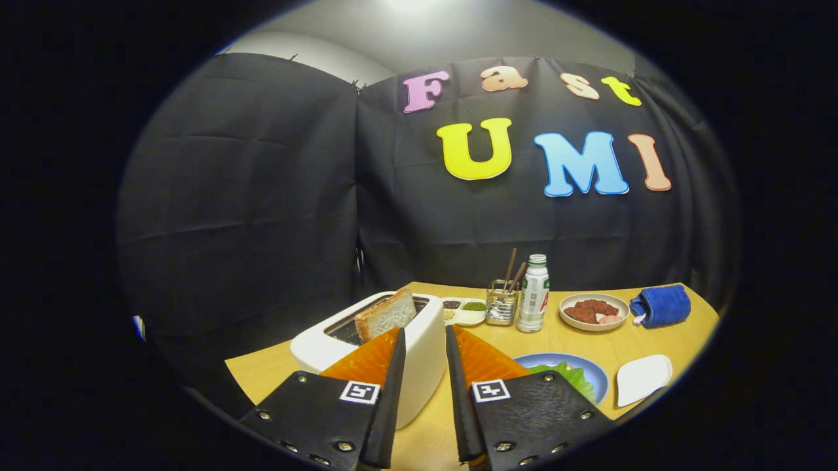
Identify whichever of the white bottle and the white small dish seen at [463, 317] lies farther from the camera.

The white small dish.

